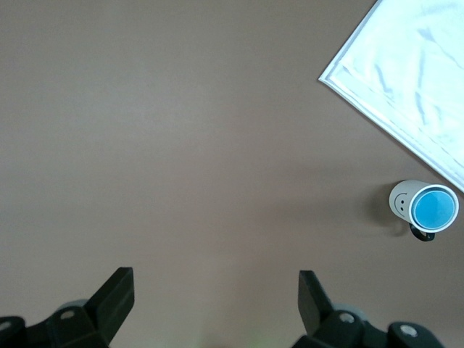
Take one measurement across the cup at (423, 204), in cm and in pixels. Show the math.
True span ≈ 9.2 cm
Edges: (406, 220), (444, 186)
Span in pixels = √((444 − 406)² + (220 − 186)²) = 51 px
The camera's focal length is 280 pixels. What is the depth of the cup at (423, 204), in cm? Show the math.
Depth = focal length × true span ÷ span in pixels = 280 × 9.2 ÷ 51 = 50.5 cm
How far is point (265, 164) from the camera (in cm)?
59.9
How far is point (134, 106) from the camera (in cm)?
58.4
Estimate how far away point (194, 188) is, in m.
0.607
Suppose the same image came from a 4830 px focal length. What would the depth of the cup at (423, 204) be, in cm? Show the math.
Depth = focal length × true span ÷ span in pixels = 4830 × 9.2 ÷ 51 = 871.3 cm
